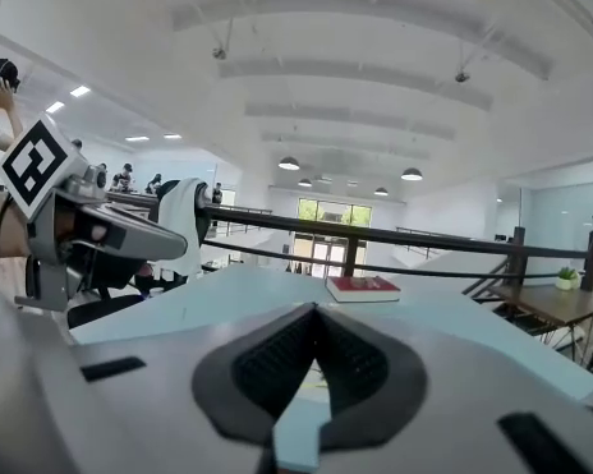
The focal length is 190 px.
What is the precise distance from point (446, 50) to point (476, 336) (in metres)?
3.674

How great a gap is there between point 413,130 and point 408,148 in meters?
1.077

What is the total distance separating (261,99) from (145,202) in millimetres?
3989

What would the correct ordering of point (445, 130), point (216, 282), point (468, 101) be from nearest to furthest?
point (216, 282) < point (468, 101) < point (445, 130)

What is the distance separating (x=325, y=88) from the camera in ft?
10.677

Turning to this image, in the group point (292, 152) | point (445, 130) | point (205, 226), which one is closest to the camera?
point (205, 226)

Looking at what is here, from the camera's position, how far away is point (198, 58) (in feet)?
7.850

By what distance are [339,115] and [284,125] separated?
1.513m

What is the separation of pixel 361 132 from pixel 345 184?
204.9 cm

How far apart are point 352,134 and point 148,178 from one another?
582.8 cm

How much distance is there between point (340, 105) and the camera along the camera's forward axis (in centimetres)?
375.7

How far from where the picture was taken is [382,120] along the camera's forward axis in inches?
153.77

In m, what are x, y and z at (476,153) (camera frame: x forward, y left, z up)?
(3.234, -4.352, 1.941)

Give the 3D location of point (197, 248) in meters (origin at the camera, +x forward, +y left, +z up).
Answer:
(0.891, 0.469, -0.061)

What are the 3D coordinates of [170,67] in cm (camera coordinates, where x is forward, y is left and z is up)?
(219.5, 217.0, 262.6)

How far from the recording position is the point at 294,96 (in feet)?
12.014

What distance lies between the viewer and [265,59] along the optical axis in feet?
8.625

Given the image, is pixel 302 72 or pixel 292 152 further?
pixel 292 152

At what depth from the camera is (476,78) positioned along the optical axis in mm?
1802

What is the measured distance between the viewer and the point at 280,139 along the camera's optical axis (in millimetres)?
5210

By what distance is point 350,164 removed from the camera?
18.967ft

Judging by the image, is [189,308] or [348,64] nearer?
[189,308]

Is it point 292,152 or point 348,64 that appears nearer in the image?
point 348,64
